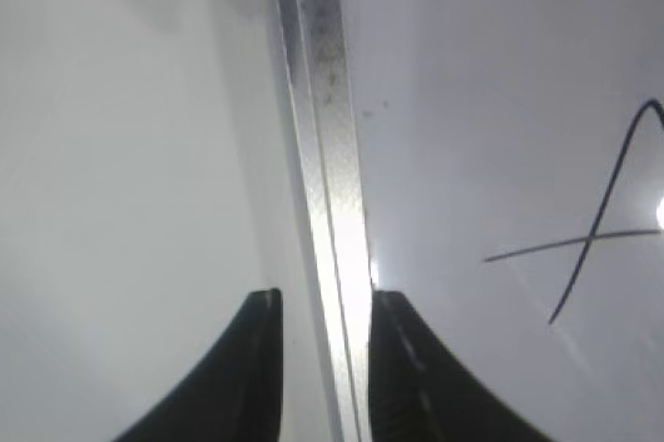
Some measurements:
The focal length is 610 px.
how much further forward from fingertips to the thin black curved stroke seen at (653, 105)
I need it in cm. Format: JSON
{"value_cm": 8.8}
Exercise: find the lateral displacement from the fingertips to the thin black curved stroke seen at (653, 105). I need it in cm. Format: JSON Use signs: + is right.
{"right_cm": 10.1}
